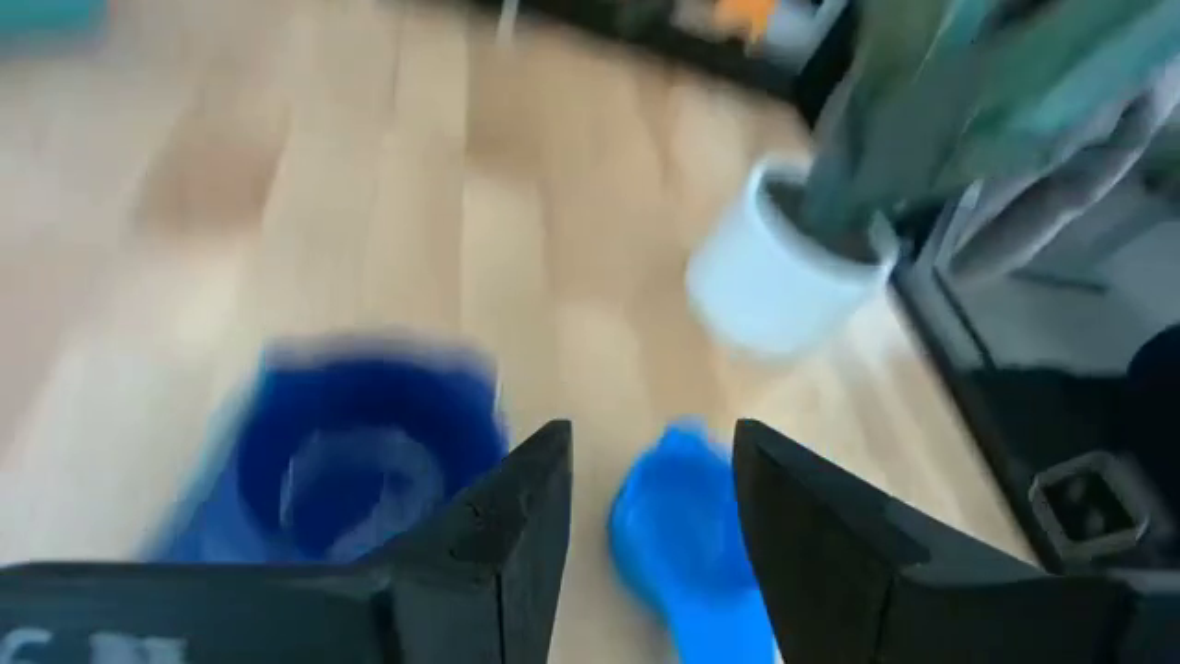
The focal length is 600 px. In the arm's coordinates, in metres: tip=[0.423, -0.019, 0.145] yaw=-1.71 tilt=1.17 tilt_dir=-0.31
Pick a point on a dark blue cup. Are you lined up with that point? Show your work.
Dark blue cup: at (360, 460)
Going straight down, the gripper lands: below the picture
Error right in the picture: about -0.054 m
Error up in the picture: about 0.055 m
Picture right, in the arm's axes = (cos(yaw), sin(yaw)) = (cos(-1.71), sin(-1.71)) = (-0.139, -0.990)
Picture up, in the arm's axes = (-sin(yaw), cos(yaw)) = (0.990, -0.139)
Move = error right * picture right + error up * picture up = -0.054 * (-0.139, -0.990) + 0.055 * (0.990, -0.139) = (0.062, 0.046) m
Goal = tip + move = (0.423, -0.019) + (0.062, 0.046) = (0.485, 0.027) m
Length of the move = sqrt(0.062^2 + 0.046^2) = 0.077 m
Lined up (within 0.02 m)? 0.077 >= 0.02, so no
